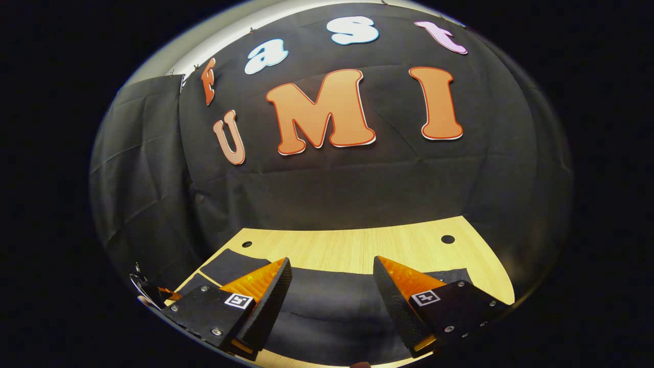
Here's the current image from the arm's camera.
> For this image, is the camera closer to pixel (344, 176) or not, when compared with pixel (337, 233)?
yes
> what's the real distance the black cloth wall near (332, 188) to pixel (371, 98)
Report lengths in centimetres.
39.2 cm
> i need the depth for pixel (371, 98)
Report lengths in centimetres.
44.8 cm
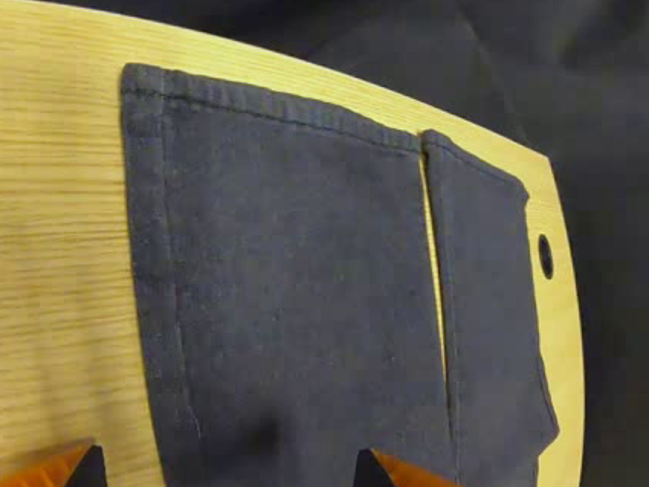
> For this image, is the camera closer to the jeans near (298, 341) or not, when compared with pixel (396, 161)?
yes
> what's the real distance the jeans near (298, 341) to pixel (620, 287)
Report lengths in centimetres.
65.8 cm
> i need the depth for pixel (403, 127)
Report lengths in centimetres.
35.5 cm
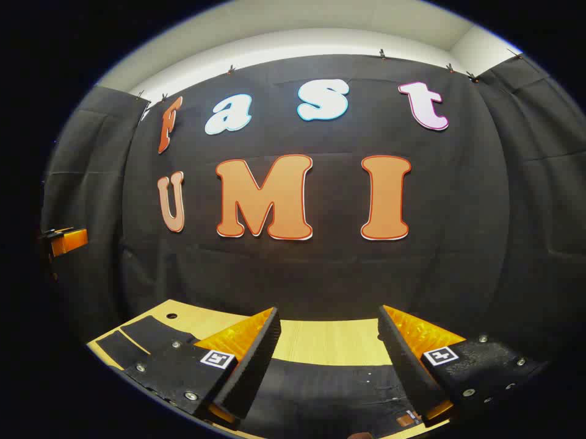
> For this image, is the camera closer to pixel (188, 240) or not, when compared with pixel (340, 172)?
no
> what's the real distance pixel (340, 172) to pixel (347, 154)
Report lengths in centimetres.
8.1 cm
> i need the depth for the wooden bench near (329, 341)
Report lengths in centimetres.
52.4 cm
